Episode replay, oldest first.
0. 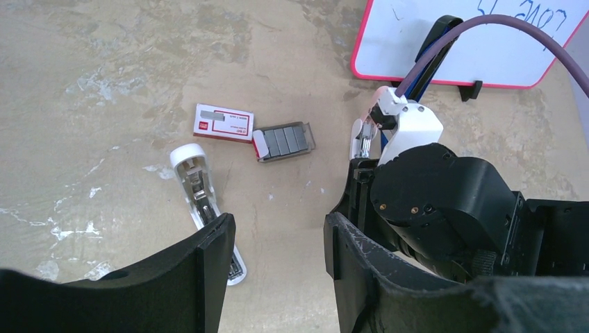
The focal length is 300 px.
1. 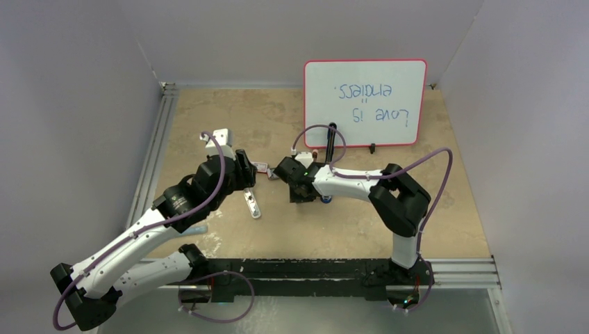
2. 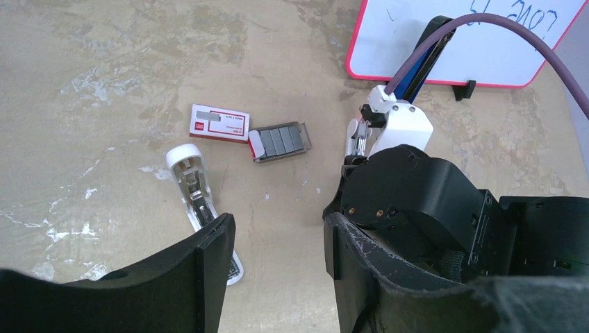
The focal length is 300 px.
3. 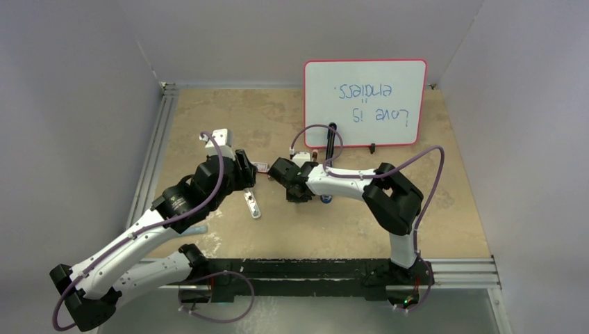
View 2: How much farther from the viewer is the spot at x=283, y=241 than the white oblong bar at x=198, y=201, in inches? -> by 2.6 in
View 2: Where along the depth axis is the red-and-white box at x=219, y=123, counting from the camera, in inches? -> The camera is 14.0 in from the red-and-white box at x=219, y=123.
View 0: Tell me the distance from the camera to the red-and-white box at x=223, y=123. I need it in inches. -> Around 14.0 in.
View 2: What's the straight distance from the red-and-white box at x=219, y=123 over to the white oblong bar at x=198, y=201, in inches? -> Roughly 4.0 in in a straight line.
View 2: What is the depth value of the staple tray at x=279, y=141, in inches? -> The staple tray at x=279, y=141 sits about 15.2 in away.
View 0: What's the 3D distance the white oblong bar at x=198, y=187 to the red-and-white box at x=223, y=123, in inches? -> Around 4.1 in.
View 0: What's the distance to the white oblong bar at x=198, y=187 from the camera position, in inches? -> I'd estimate 11.0 in.
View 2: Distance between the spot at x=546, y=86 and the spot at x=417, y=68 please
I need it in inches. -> Roughly 17.9 in.
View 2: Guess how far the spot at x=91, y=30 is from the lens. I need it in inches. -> Estimated at 13.4 in.
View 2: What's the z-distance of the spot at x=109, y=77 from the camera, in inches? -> Estimated at 13.3 in.
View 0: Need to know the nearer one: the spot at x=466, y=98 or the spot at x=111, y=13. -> Pretty sure it's the spot at x=111, y=13.
